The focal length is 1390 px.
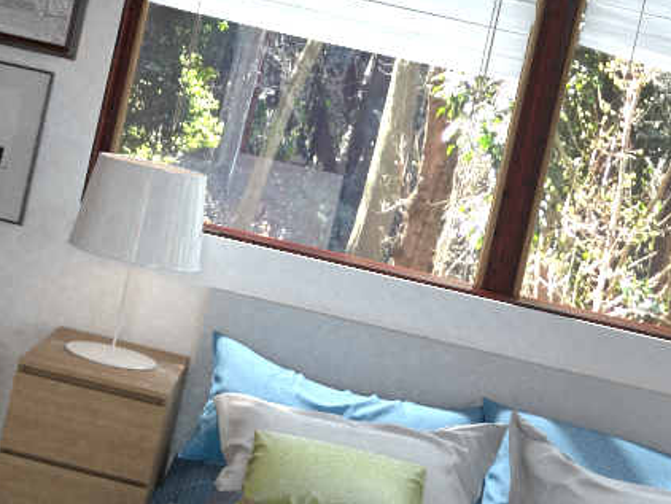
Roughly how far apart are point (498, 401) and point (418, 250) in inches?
21.1

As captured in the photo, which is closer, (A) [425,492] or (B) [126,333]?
(A) [425,492]

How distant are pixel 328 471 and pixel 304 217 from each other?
1.12 meters

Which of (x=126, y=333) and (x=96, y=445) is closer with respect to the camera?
(x=96, y=445)

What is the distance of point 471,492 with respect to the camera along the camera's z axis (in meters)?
4.00

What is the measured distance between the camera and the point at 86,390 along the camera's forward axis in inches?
150

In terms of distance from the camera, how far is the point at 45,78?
433 cm

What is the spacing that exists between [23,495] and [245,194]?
1.25m

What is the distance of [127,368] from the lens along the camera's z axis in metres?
4.02

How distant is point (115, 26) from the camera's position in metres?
4.36

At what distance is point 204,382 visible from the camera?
4.43m

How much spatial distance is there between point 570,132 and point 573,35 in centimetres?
31

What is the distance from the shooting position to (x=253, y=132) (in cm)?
453

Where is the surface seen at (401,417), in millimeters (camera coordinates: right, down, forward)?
(187, 480, 4191)

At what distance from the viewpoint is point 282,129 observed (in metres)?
4.53

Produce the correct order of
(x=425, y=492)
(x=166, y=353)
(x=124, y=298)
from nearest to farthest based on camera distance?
(x=425, y=492) < (x=124, y=298) < (x=166, y=353)

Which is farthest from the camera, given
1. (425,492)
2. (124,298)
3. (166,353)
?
(166,353)

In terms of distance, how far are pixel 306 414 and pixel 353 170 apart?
0.91m

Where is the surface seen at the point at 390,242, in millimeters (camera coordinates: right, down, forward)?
(174, -35, 4571)

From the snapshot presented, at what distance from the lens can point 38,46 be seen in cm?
432

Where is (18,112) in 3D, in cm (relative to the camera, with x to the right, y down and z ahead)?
(-101, -44, 434)

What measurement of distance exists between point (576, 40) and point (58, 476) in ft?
6.93

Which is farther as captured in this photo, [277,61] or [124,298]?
[277,61]
